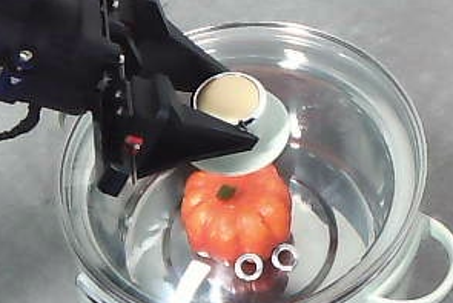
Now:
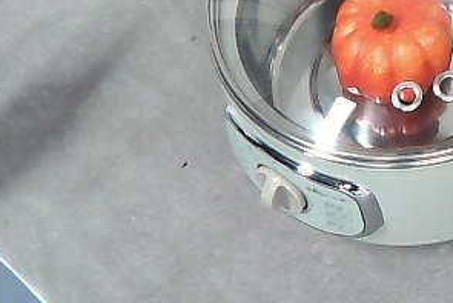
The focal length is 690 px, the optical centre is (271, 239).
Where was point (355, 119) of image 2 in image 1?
[207, 279]
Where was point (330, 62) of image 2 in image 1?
[181, 227]
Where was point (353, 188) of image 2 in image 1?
out of view
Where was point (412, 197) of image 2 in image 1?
out of view
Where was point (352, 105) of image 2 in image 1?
[203, 268]
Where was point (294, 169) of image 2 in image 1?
out of view
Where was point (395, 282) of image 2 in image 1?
out of view
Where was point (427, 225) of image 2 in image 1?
out of view
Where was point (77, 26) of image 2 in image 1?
out of view
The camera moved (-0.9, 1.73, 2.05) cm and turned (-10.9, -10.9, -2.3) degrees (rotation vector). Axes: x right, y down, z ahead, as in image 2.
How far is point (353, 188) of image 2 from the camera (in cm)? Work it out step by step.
Match in image 1: out of view, so can't triangulate
Depth by eye ≈ 39.8 cm
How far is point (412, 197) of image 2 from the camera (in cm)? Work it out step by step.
Match in image 1: out of view, so can't triangulate
Depth by eye ≈ 40.0 cm
